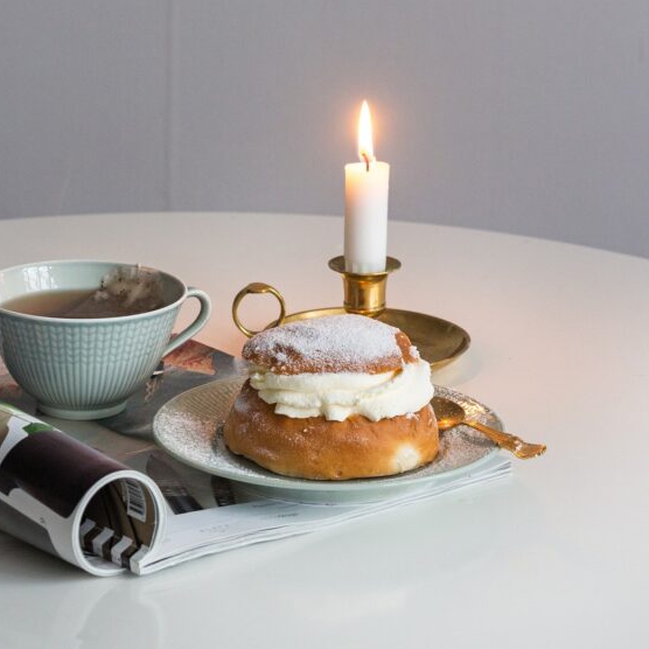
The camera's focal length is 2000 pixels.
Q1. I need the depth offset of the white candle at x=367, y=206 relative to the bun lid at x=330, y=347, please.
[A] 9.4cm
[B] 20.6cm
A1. [B] 20.6cm

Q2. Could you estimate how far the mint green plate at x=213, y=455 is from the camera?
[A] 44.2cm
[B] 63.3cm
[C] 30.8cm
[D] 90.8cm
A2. [D] 90.8cm

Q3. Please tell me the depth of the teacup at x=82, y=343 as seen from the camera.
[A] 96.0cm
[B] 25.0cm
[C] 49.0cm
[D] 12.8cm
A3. [A] 96.0cm

